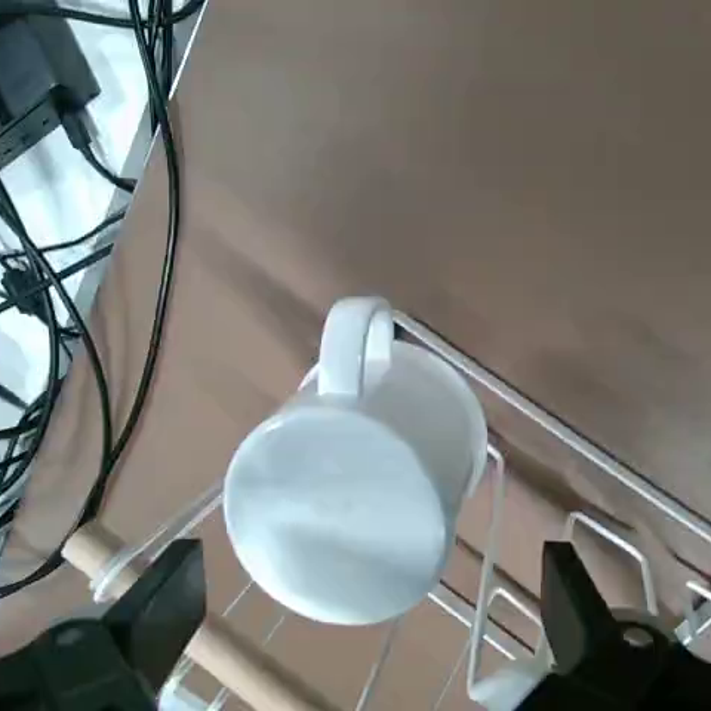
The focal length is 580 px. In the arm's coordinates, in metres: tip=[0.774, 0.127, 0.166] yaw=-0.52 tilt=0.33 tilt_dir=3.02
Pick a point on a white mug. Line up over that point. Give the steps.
White mug: at (353, 496)
Spot straight below the gripper: (376, 550)
Error right in the image: about -0.006 m
Error up in the image: about 0.015 m
Image right, in the arm's axes = (cos(yaw), sin(yaw)) = (cos(-0.52), sin(-0.52)) = (0.868, -0.497)
Image up, in the arm's axes = (-sin(yaw), cos(yaw)) = (0.497, 0.868)
Move = error right * image right + error up * image up = -0.006 * (0.868, -0.497) + 0.015 * (0.497, 0.868) = (0.002, 0.016) m
New position = tip + move = (0.774, 0.127) + (0.002, 0.016) = (0.776, 0.143) m
Distance to move = sqrt(0.002^2 + 0.016^2) = 0.016 m
Lined up before moving (within 0.02 m)? 0.016 < 0.02, so yes
